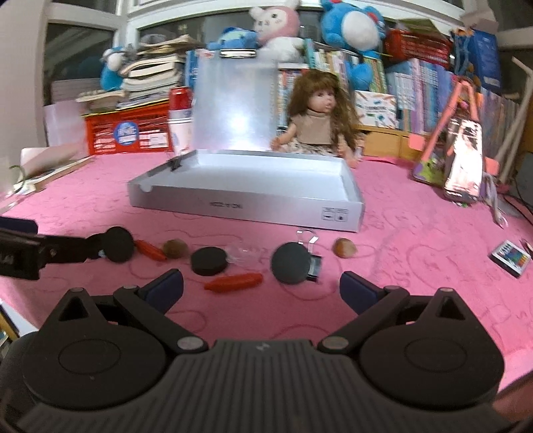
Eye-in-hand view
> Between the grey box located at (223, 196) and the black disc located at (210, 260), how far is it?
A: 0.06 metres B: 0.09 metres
B: 0.09 metres
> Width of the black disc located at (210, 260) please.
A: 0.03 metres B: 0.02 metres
A: 0.03 metres
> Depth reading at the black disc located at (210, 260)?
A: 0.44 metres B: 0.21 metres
B: 0.21 metres
